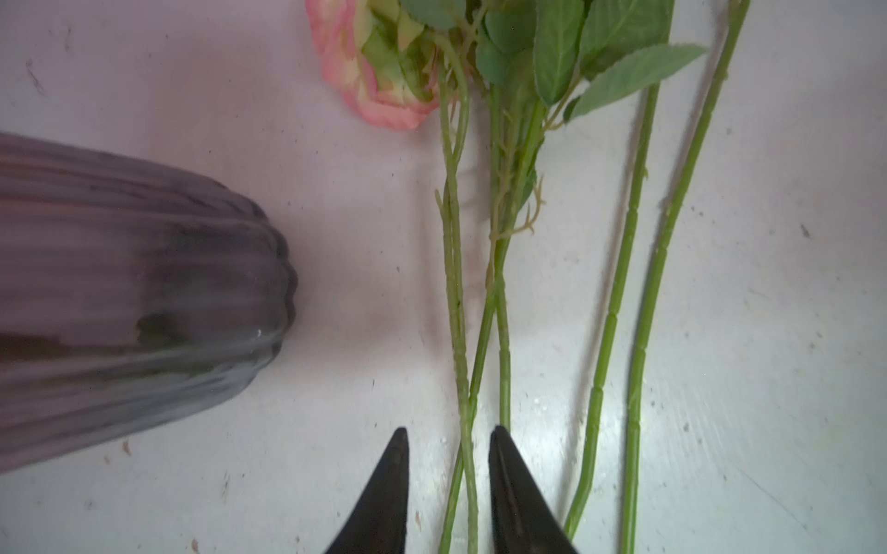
In image space, the end effector points at the green stem @ x=626, y=535 after moving down.
In the photo, the dark vase @ x=149, y=275 is found to the left of the gripper.
To be level with the green stem @ x=626, y=535, the gripper must still advance 23 millimetres.
For the fingers to line up with the green stem @ x=626, y=535, the hand should shift 93 millimetres to the right.
Seen from the wrist camera, the dark vase @ x=149, y=275 sits off the gripper axis vertically, at 46 millimetres up.
